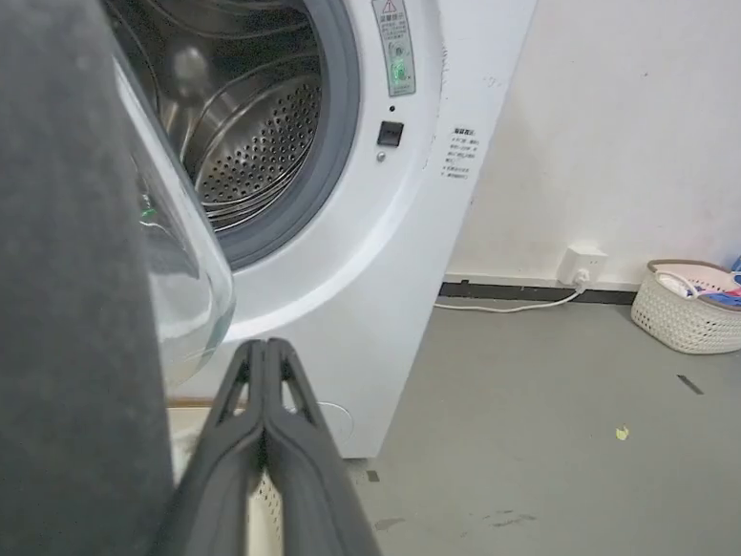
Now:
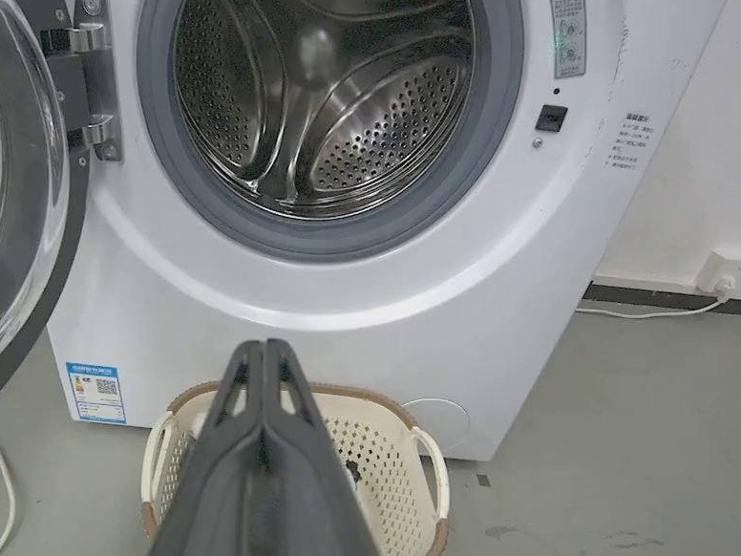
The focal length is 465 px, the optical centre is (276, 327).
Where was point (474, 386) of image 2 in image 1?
[352, 387]
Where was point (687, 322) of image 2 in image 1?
[552, 313]
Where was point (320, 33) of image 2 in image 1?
[191, 51]
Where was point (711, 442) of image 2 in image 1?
[574, 419]
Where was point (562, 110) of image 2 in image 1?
[399, 126]
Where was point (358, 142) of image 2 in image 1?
[239, 157]
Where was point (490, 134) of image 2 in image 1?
[337, 149]
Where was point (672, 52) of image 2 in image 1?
[487, 72]
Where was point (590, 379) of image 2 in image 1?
[469, 371]
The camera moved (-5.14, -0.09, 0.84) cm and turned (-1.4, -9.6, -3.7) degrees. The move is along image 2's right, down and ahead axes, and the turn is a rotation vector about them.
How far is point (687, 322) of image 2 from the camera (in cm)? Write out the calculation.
Same point in image 1: (552, 313)
Lens distortion: too large to triangulate
Estimated depth ≈ 104.8 cm
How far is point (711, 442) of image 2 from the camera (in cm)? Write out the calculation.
Same point in image 1: (574, 419)
Lens distortion: too large to triangulate
Estimated depth ≈ 75.3 cm
